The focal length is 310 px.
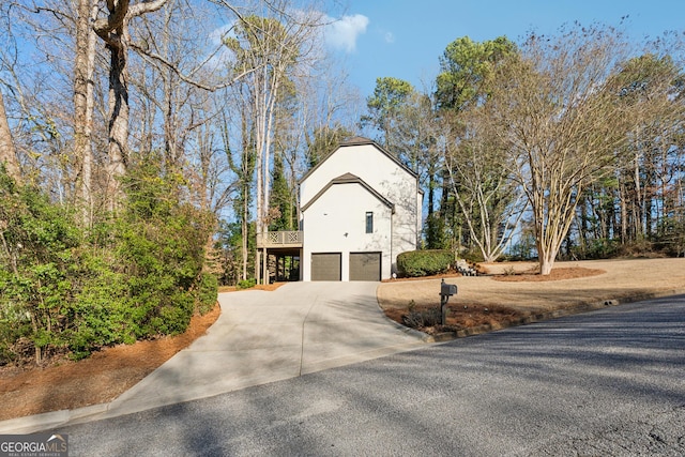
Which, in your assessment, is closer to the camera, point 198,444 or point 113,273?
point 198,444

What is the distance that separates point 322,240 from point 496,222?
13.7m

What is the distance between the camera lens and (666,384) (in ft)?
8.64

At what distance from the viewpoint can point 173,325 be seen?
18.5 ft

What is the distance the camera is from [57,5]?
8109mm

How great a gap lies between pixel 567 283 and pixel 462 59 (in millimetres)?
20255

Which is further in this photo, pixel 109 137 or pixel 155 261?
pixel 109 137

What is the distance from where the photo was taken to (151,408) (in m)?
3.30

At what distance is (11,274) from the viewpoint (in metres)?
4.02

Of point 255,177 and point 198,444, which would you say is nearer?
point 198,444

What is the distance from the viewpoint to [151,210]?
239 inches

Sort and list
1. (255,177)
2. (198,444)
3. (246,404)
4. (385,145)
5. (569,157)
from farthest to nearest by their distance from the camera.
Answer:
(385,145) → (255,177) → (569,157) → (246,404) → (198,444)

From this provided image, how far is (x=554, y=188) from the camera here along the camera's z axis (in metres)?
11.6

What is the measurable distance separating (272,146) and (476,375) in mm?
23796

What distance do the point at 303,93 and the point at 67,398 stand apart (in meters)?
24.1

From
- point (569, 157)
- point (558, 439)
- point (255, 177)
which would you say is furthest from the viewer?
point (255, 177)

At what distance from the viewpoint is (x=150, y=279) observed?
5309 millimetres

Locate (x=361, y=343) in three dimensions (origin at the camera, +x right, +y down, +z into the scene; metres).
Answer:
(0.32, 1.97, 5.26)

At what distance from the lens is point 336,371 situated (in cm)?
403

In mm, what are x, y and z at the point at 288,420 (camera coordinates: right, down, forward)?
(-483, 1713, 2732)

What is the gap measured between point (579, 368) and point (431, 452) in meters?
2.19

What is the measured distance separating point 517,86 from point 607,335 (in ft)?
33.2

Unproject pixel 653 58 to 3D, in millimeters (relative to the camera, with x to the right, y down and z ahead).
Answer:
(11949, -6540, 11742)
